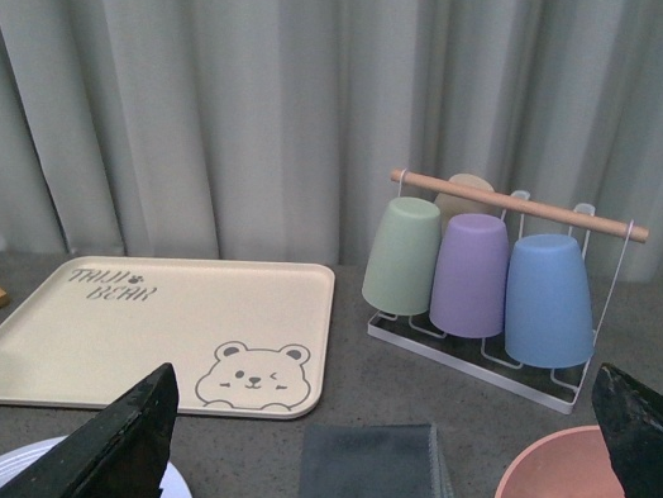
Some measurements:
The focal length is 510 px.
The spot at pixel <446, 5> is at a depth of 59.2 cm.
The spot at pixel <72, 29> is at a depth of 60.9 cm.
The spot at pixel <177, 67> is at a depth of 60.3 cm.
The spot at pixel <632, 171> is at a depth of 66.3 cm.
